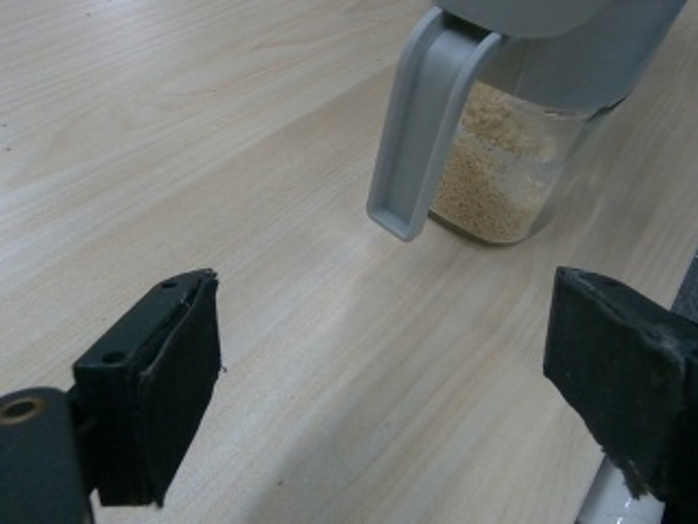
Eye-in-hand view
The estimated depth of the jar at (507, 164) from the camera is seventeen centimetres.
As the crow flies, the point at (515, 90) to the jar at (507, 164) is three centimetres.
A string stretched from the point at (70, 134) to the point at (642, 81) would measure thirty-four centimetres.
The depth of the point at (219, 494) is thirteen centimetres.
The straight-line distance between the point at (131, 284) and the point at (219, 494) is eight centimetres.
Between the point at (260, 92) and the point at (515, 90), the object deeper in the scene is the point at (260, 92).
